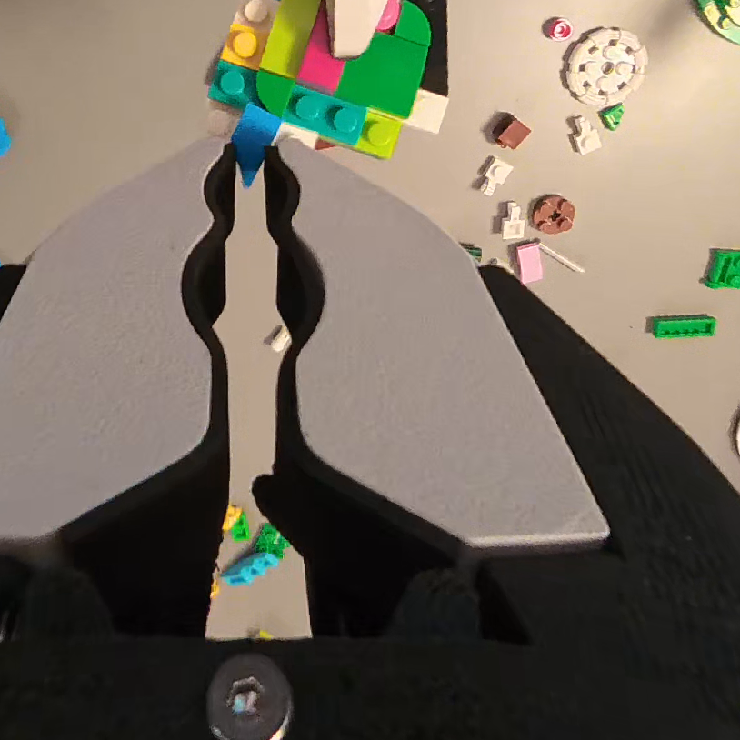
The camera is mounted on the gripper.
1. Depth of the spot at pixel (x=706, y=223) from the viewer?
0.311 m
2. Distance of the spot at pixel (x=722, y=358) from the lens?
0.351 m
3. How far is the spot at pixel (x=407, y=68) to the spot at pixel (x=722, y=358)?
0.258 m
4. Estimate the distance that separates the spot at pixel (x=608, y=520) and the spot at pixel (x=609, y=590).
0.007 m
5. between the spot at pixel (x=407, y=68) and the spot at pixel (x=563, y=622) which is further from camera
The spot at pixel (x=407, y=68)
